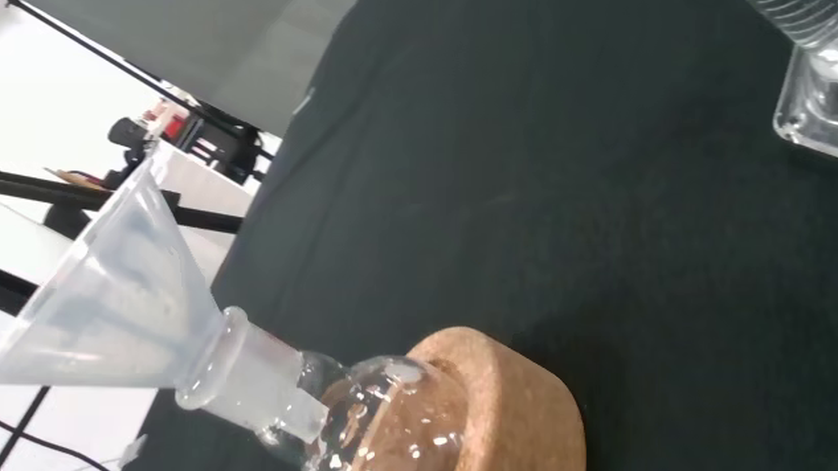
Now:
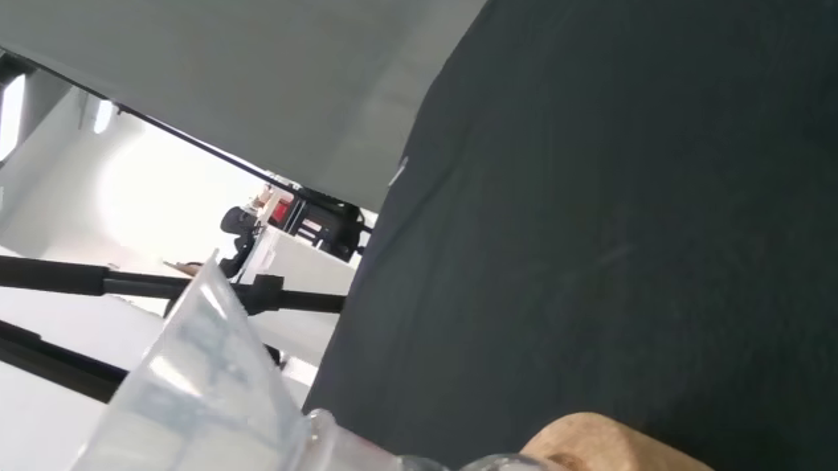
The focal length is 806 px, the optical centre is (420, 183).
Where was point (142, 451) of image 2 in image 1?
[77, 329]
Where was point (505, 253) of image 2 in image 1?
[403, 187]
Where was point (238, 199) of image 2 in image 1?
[128, 111]
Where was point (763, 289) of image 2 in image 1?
[618, 233]
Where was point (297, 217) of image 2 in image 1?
[192, 135]
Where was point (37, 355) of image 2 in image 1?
out of view
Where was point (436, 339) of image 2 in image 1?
[331, 262]
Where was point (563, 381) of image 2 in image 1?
[444, 304]
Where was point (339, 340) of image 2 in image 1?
[233, 259]
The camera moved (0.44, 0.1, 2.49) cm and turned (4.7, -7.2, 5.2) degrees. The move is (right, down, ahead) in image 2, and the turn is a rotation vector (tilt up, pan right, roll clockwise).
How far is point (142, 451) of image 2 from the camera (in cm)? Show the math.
In image 1: (77, 329)
Lens distortion: small
Corrected for the turn = (77, 329) rotated by (-4.7, 7.2, -5.2) degrees = (203, 416)
Parallax in x = 203 - 142 = 61 px
Pixels from centre = 203 - 420 = -217 px
Depth = (focal length * move right - pixels from centre * move ahead) / parallax = (806 * 0.44 - (-217) * 2.49) / 61 = (354.64 - (-540.33)) / 61 = 894.97 / 61 = 14.7 cm
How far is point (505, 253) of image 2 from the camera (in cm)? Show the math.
In image 1: (403, 187)
Lens distortion: small
Corrected for the turn = (403, 187) rotated by (-4.7, 7.2, -5.2) degrees = (508, 250)
Parallax in x = 508 - 505 = 3 px, too small to triangulate
Depth by eye ~ 41.0 cm
